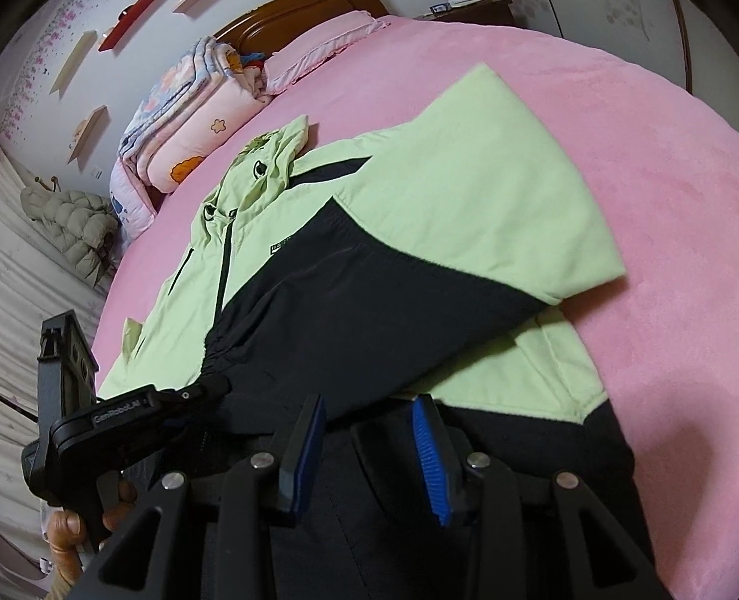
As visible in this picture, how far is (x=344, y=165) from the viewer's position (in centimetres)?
30.6

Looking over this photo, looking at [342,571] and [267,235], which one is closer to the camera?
[342,571]

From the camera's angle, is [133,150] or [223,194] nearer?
[223,194]

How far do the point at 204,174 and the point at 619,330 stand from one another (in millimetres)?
1121

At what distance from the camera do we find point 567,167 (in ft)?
0.402

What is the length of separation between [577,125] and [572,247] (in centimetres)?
15.6

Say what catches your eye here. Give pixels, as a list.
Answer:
- pink bed (641, 154)
- lime-green-and-black hooded jacket (467, 178)

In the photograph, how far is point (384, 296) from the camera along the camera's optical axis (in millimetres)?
166

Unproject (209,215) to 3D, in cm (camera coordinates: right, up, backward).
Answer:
(-26.0, 14.2, -43.6)

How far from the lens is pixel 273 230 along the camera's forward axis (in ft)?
1.054

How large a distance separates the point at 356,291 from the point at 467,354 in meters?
0.081

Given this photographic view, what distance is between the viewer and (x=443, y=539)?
0.088m

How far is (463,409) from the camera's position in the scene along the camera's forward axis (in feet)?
0.372

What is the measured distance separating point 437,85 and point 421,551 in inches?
18.23

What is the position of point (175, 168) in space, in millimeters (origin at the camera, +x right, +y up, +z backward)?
(-842, 594, -1046)

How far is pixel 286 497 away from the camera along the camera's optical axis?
62 millimetres

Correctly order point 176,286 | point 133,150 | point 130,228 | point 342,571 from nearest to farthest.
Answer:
point 342,571 < point 176,286 < point 133,150 < point 130,228

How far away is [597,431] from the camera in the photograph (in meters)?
0.077
